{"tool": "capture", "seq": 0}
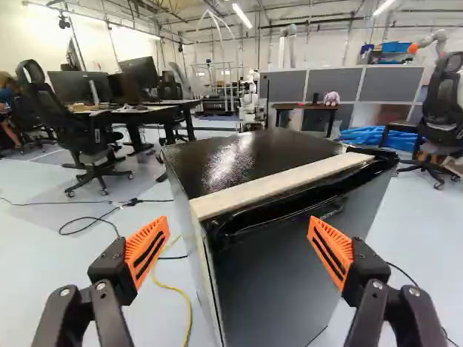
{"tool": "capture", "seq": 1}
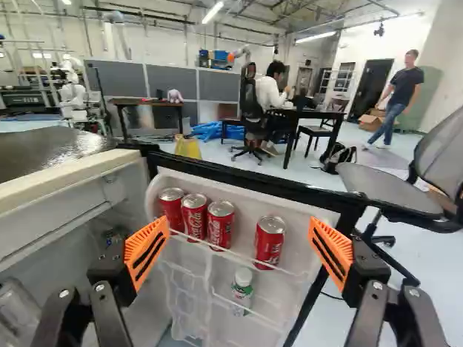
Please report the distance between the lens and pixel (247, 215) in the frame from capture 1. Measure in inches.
14.6 inches.
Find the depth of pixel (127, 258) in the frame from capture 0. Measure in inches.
4.7 inches.
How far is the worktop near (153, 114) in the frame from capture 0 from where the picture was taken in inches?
60.4 inches.
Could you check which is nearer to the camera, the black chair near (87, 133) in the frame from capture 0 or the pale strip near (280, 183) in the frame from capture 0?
The pale strip.
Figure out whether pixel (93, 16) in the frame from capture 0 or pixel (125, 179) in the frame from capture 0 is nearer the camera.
Pixel (125, 179) in the frame from capture 0.
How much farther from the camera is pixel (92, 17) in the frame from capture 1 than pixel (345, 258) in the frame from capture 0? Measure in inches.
216.0 inches.
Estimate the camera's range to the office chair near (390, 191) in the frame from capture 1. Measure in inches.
33.7 inches.
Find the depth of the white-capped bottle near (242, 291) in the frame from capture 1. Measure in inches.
15.6 inches.
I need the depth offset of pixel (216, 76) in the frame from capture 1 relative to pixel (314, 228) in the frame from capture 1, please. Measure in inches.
133.8 inches.
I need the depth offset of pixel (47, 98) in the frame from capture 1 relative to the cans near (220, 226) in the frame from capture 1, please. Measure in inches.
158.5 inches.
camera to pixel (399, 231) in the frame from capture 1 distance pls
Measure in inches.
54.2 inches.
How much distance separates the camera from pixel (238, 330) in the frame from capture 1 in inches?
21.2 inches.
